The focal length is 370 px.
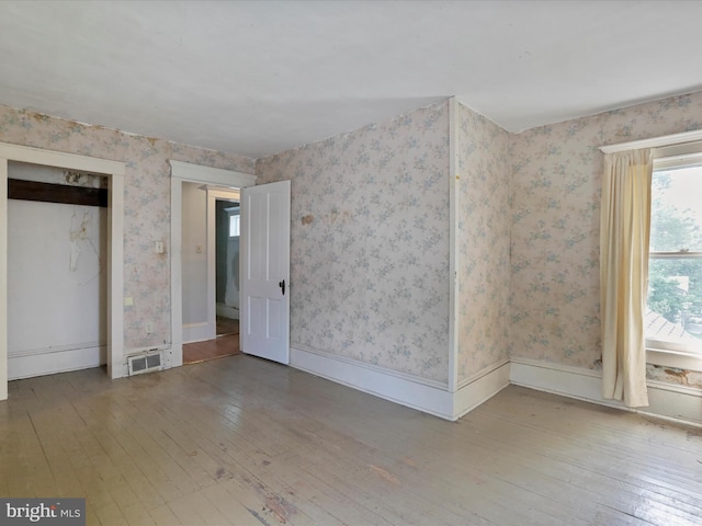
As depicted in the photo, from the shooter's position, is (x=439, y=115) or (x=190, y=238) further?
(x=190, y=238)

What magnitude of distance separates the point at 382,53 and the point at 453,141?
959 millimetres

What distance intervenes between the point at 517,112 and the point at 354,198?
1.62 m

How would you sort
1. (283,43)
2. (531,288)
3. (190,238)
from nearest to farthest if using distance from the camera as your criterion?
1. (283,43)
2. (531,288)
3. (190,238)

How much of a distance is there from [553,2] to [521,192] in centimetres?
211

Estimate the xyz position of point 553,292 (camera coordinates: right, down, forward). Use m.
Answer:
(1.92, 0.28, 3.55)

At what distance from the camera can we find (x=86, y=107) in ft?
10.6

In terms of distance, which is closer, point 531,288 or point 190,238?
point 531,288

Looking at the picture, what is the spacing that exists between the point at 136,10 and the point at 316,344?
316 centimetres

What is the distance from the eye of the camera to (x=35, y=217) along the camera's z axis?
3.92m

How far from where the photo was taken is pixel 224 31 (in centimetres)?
207

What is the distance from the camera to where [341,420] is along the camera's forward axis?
2.92 meters

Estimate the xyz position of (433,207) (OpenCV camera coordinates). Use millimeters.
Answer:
(681, -456, 3078)

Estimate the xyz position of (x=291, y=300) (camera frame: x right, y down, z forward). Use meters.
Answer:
(-0.70, 0.44, 4.38)

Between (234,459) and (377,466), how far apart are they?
896 millimetres

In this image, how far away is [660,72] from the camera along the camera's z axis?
2520 millimetres

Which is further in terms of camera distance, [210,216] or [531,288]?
[210,216]

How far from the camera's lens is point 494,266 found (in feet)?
11.6

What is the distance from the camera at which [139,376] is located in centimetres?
391

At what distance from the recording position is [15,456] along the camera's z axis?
91.1 inches

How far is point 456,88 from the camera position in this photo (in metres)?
2.78

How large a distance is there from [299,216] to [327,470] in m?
2.76

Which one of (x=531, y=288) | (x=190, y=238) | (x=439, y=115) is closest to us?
(x=439, y=115)
